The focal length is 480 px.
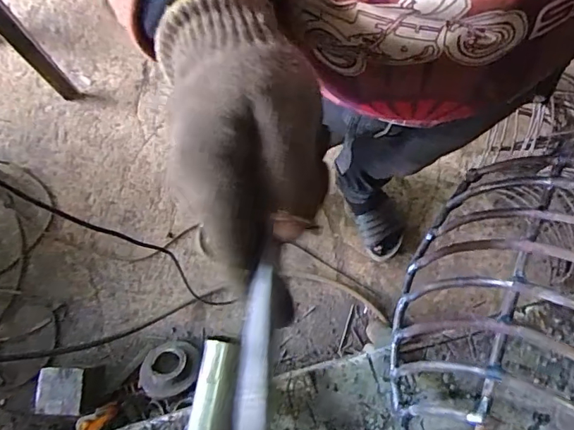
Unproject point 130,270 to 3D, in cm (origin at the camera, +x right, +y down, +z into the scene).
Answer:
(-38.2, 13.7, 119.8)

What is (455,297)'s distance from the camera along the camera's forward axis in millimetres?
1130

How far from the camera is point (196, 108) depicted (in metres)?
0.22

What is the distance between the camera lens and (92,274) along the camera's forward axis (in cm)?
120.3

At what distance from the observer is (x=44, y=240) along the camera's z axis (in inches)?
48.29

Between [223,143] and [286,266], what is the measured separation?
0.96m

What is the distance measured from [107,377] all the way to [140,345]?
0.10 metres

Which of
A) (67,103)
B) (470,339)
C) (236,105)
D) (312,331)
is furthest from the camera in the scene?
(67,103)

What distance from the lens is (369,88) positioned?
0.982 ft

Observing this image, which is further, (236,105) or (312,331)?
(312,331)

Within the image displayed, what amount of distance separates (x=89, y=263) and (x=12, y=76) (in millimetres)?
554

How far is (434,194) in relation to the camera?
1208 millimetres

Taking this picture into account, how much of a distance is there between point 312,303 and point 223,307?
8.65 inches

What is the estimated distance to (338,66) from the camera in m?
0.29

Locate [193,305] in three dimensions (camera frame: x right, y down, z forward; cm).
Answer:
(-22.6, 22.2, 117.5)

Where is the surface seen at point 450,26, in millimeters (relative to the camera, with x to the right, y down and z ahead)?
(82, -94, 239)

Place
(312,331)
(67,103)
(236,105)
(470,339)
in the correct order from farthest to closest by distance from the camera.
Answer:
(67,103), (312,331), (470,339), (236,105)

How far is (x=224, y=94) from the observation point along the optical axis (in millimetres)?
212

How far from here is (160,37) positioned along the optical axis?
255 mm

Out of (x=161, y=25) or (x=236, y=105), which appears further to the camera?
(x=161, y=25)

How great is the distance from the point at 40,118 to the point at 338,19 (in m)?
1.26

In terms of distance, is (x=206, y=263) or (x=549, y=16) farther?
(x=206, y=263)

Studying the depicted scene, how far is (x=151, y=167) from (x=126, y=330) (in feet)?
1.35
